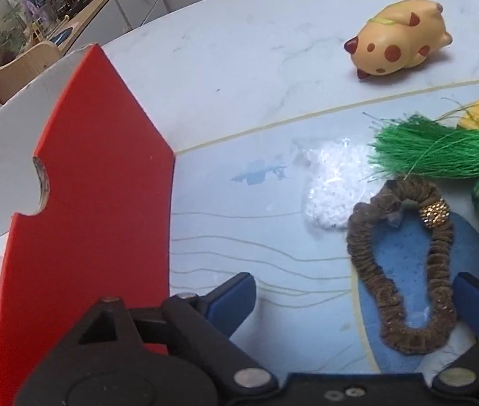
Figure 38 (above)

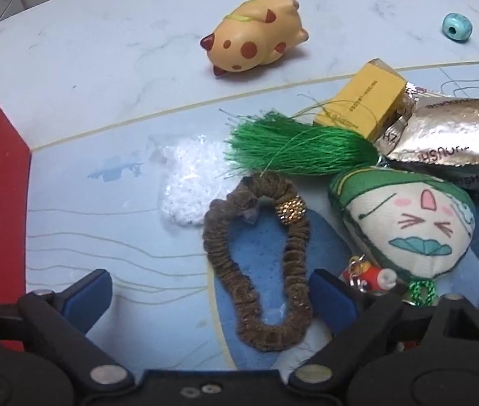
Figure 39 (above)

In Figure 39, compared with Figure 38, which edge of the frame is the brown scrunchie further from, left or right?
right
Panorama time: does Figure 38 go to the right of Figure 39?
no
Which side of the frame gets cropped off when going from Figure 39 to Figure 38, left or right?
right
